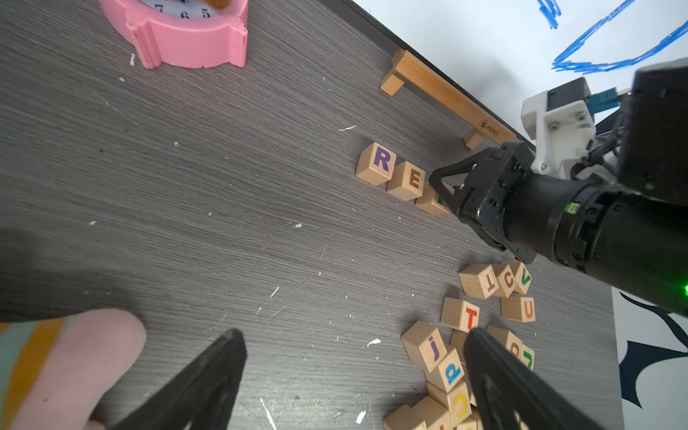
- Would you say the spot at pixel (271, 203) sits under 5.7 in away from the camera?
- Nope
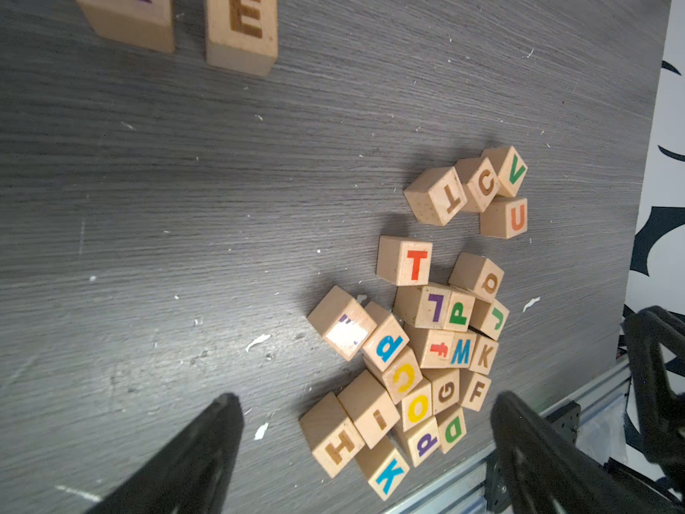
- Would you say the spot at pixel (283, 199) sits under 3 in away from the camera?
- Nope
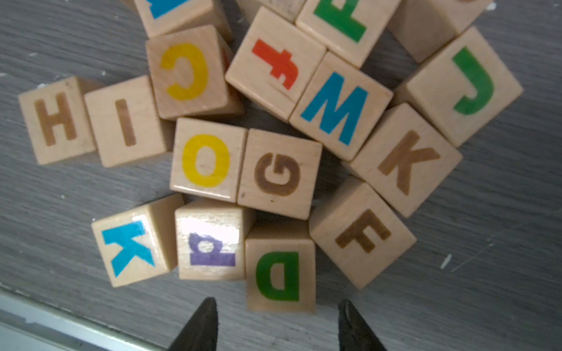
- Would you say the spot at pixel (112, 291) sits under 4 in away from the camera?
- Nope
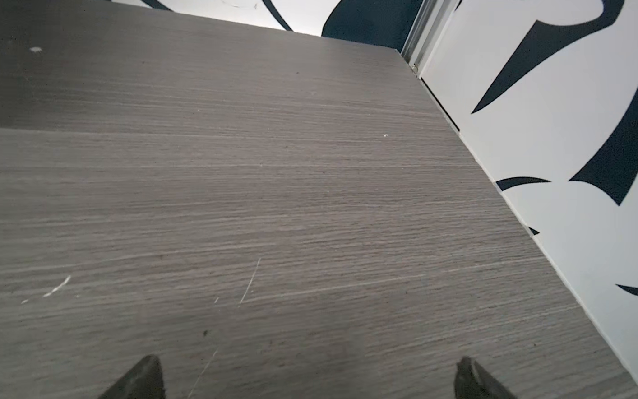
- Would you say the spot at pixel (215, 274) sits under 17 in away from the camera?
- Yep
